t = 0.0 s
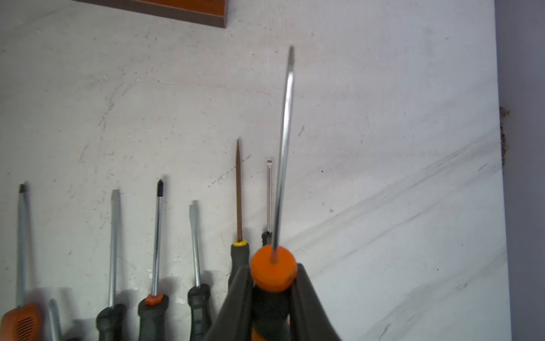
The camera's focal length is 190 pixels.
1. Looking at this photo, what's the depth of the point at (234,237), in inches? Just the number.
7.9
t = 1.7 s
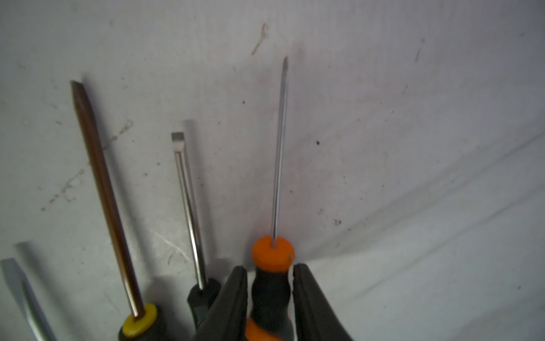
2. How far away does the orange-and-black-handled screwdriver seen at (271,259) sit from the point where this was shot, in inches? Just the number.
3.4
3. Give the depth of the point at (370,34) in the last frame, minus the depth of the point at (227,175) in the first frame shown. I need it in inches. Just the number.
-4.7
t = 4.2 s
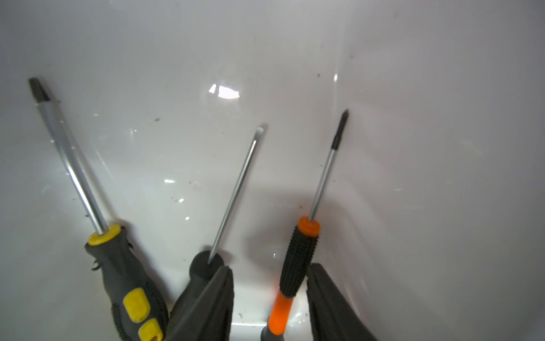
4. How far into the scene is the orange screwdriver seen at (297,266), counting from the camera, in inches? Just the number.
4.2
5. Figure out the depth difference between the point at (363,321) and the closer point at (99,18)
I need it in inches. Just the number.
2.5
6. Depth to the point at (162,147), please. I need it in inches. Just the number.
3.7
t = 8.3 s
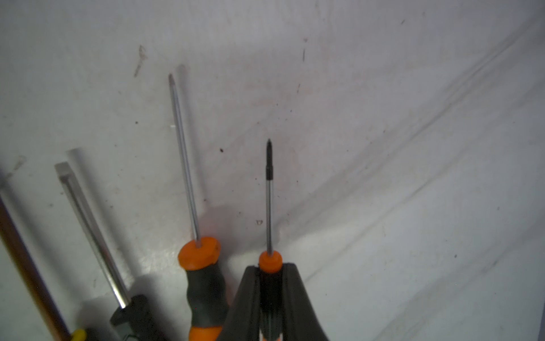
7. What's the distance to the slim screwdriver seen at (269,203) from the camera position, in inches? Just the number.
4.1
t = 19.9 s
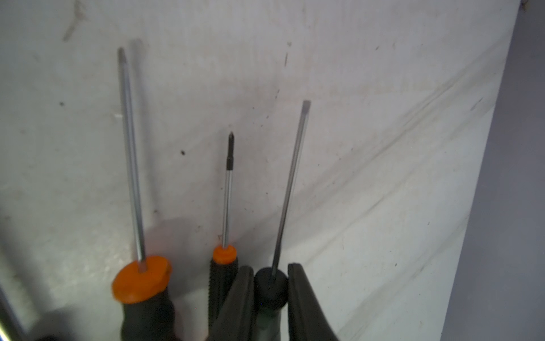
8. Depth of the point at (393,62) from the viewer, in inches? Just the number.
4.4
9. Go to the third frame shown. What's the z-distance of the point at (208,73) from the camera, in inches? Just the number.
3.2
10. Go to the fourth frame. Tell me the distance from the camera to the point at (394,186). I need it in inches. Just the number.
4.6
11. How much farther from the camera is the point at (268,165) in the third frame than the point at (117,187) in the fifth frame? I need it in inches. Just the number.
0.9
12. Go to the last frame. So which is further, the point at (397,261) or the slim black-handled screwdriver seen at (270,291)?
point at (397,261)
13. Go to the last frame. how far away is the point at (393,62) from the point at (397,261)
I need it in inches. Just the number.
5.6
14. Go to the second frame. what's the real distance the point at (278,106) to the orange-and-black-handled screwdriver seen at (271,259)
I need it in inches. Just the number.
2.5
